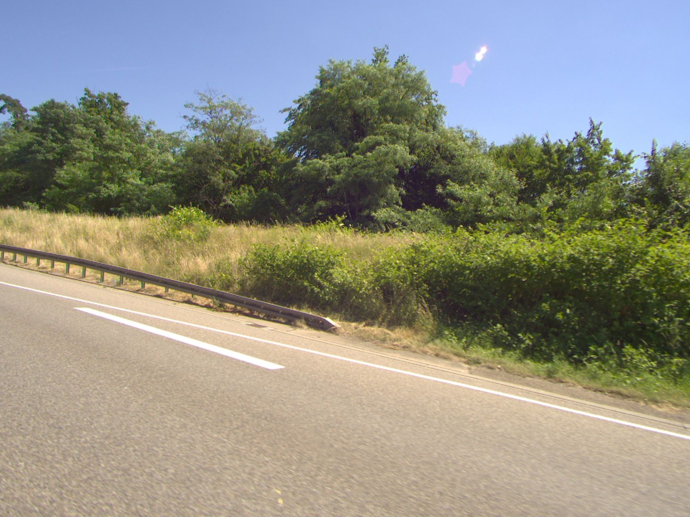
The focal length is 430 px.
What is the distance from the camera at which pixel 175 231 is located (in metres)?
20.1

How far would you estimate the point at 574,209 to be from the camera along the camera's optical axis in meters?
19.2

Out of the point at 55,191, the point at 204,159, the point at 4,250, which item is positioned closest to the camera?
the point at 4,250

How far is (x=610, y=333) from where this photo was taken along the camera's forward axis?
9515 millimetres

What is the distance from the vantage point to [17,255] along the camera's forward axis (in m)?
23.8

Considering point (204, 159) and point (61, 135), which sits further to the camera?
point (61, 135)

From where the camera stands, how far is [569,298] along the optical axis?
9431 mm

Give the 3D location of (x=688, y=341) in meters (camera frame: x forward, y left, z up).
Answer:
(8.59, -7.00, -1.63)

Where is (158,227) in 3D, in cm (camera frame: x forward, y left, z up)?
(2204, 957, 153)

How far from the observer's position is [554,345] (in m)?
8.93

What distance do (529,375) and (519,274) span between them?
3506mm

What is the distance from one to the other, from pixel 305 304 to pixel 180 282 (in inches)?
170

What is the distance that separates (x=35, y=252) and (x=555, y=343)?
2102 cm

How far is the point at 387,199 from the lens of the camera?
86.1ft

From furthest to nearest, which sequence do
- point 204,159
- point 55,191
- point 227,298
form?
1. point 55,191
2. point 204,159
3. point 227,298

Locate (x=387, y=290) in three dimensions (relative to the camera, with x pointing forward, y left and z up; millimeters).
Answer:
(12642, -1275, -930)

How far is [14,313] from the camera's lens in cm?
804

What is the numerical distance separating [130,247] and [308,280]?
12.2m

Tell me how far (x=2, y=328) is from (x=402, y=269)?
27.7ft

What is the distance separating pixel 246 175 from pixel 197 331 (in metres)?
34.9

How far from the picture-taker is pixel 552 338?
30.0ft

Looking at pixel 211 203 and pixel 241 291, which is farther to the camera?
pixel 211 203

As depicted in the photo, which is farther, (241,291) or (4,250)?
(4,250)
